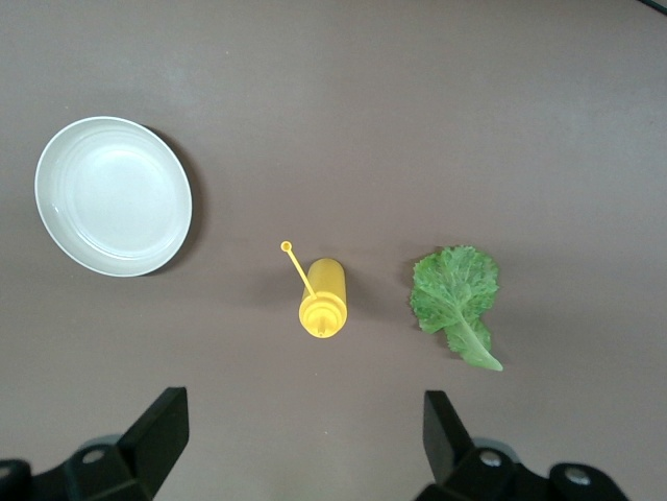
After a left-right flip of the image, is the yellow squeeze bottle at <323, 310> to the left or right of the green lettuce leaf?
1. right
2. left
1.
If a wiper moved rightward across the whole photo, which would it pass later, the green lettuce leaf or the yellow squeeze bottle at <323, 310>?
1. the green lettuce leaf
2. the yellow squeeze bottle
1.
